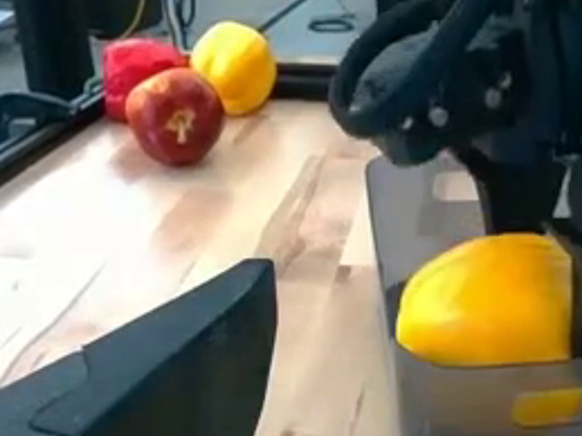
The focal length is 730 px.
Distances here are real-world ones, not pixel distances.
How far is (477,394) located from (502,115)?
96mm

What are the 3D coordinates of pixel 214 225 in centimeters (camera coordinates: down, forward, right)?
(0.5, 52.4, -5.0)

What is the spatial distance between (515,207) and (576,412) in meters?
0.096

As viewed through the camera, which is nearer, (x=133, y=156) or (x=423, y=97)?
(x=423, y=97)

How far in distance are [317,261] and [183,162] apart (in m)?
0.193

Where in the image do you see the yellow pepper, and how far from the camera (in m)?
(486, 304), 0.264 m

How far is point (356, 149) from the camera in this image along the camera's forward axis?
643mm

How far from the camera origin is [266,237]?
0.506 m

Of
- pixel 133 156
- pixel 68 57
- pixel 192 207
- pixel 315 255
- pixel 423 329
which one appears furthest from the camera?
pixel 68 57

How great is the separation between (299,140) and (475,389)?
0.440m

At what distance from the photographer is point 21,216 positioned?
0.553m

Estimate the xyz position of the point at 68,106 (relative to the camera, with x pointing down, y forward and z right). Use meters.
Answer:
(-0.099, 0.684, -0.191)

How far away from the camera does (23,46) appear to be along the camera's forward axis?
1.705 m

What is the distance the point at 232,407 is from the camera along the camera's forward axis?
9.4cm

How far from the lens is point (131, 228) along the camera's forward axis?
0.527 m

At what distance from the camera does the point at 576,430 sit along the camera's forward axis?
257 millimetres

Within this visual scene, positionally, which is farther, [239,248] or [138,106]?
[138,106]

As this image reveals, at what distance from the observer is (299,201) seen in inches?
21.81
